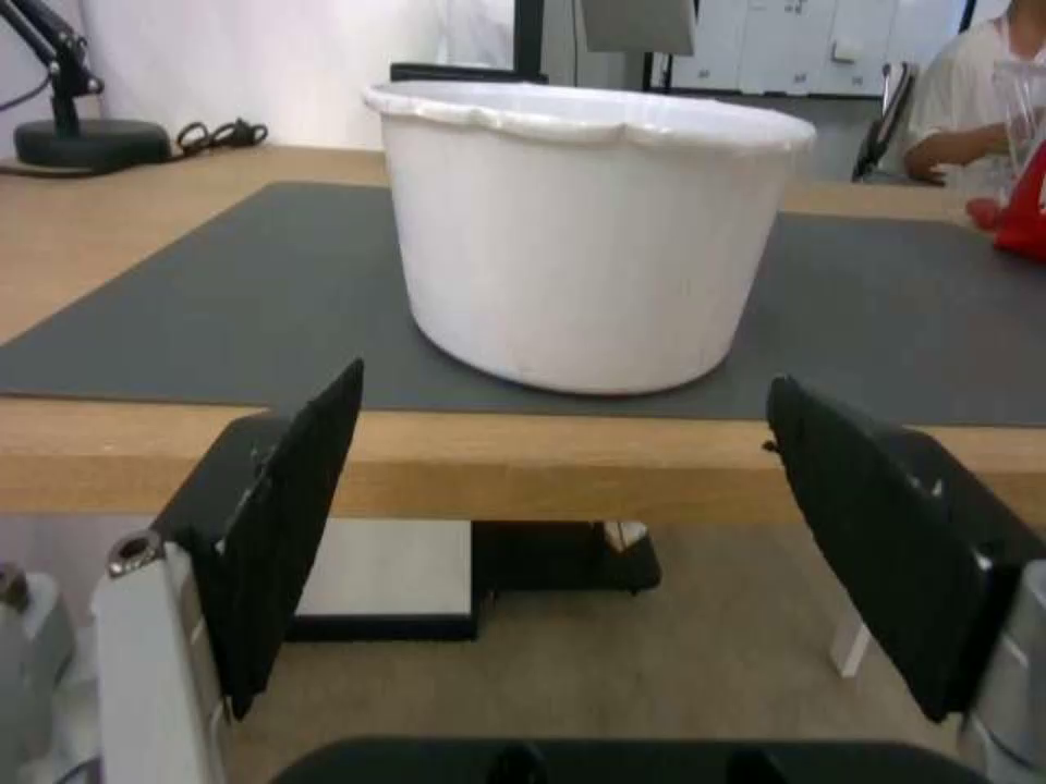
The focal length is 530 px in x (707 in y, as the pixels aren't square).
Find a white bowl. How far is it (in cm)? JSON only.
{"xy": [586, 227], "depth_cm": 20.6}
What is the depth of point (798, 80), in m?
2.734
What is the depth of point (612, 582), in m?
1.255
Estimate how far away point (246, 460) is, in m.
0.090
